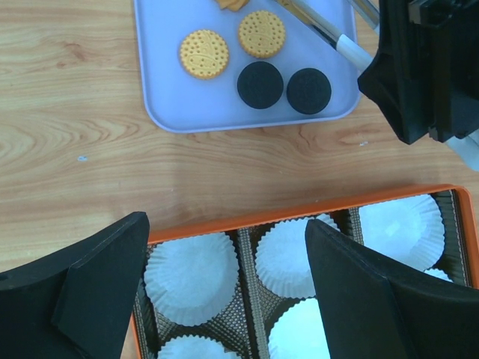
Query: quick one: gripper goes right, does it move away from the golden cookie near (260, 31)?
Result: No
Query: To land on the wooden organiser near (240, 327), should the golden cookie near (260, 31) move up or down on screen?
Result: Down
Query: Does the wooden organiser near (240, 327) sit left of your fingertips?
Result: No
